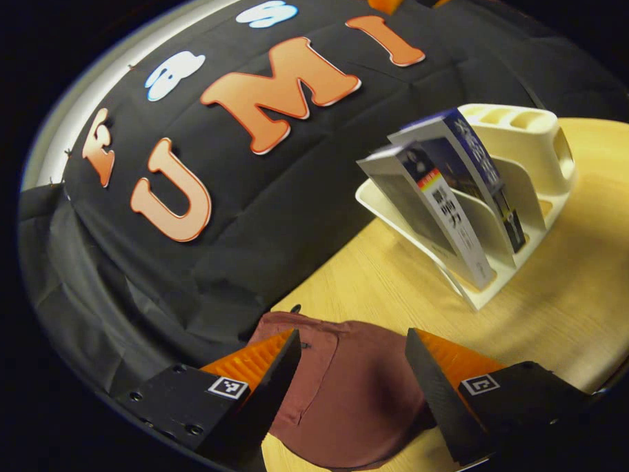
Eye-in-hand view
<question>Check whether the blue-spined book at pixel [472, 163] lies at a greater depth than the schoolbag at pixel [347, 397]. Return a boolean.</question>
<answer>false</answer>
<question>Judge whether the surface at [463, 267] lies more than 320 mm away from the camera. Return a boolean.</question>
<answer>false</answer>
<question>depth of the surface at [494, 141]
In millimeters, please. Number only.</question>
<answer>242</answer>
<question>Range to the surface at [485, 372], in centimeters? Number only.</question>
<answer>5.9</answer>
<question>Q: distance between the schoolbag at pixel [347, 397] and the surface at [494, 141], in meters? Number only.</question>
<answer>0.508</answer>
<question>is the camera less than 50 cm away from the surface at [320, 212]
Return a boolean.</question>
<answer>false</answer>
